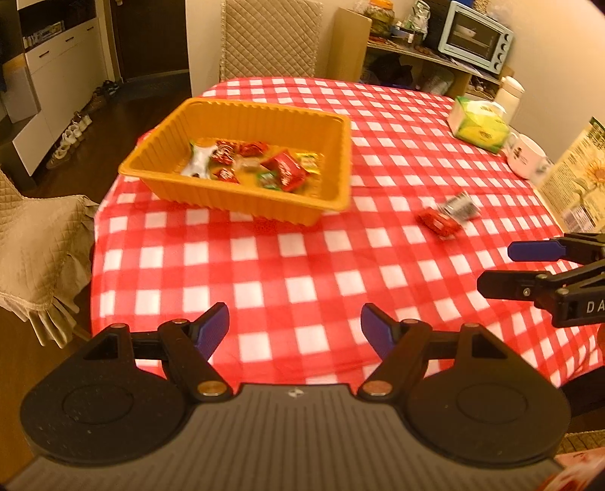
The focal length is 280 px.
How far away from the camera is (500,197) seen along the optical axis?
1.412 ft

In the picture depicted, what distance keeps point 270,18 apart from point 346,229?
108.2 centimetres

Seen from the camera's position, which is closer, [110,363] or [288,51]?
[110,363]

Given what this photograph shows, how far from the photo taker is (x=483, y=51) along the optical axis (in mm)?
963

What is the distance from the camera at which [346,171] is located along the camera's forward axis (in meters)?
0.312

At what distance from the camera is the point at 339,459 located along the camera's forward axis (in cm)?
3.8

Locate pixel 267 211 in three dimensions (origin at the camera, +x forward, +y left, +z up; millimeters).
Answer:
(323, 32, 31)

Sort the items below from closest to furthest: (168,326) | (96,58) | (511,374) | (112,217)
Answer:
(511,374) → (168,326) → (112,217) → (96,58)

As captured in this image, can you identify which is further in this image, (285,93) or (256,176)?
(285,93)

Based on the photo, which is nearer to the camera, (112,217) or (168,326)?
(168,326)

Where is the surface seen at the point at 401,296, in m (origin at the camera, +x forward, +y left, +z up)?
(0.295, -0.118, -0.065)

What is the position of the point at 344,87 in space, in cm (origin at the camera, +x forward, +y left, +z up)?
(63.3, -12.4, 38.2)

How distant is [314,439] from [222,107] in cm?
45.8

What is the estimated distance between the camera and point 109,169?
57.79 inches

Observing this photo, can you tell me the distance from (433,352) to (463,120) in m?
0.621

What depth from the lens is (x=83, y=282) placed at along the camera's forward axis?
30.67 inches

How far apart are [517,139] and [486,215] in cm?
29.4

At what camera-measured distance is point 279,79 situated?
0.625 metres

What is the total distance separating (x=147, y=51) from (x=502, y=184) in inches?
126.35

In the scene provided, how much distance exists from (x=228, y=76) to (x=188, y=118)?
0.853 metres

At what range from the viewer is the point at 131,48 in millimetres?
2094

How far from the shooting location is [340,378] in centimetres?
23.5

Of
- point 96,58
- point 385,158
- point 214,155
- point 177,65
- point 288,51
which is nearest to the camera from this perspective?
point 214,155
